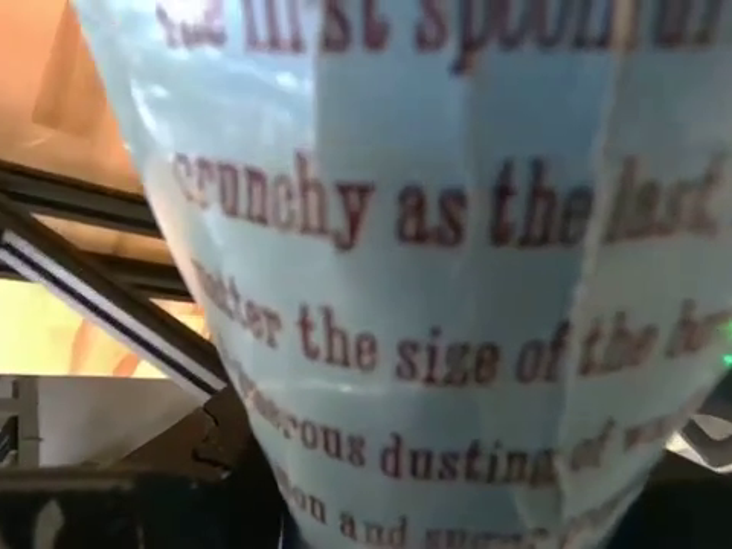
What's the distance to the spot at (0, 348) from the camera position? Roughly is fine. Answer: about 36 cm
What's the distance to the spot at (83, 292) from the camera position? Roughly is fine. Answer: about 24 cm
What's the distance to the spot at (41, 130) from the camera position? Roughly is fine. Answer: about 28 cm
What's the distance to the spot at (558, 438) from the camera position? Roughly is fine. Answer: about 5 cm
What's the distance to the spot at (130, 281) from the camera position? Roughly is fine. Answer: about 36 cm
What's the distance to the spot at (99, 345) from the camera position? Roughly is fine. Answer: about 40 cm
